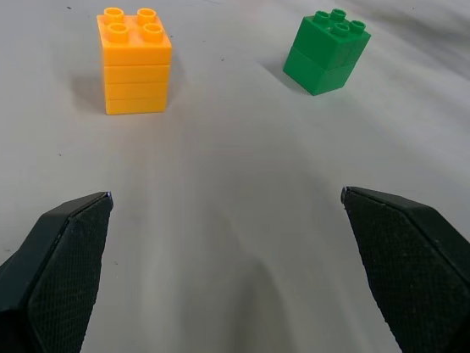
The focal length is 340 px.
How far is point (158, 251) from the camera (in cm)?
12.5
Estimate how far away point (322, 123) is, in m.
0.196
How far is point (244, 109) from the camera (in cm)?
19.3
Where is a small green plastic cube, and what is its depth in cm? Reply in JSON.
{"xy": [333, 41], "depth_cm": 18.8}
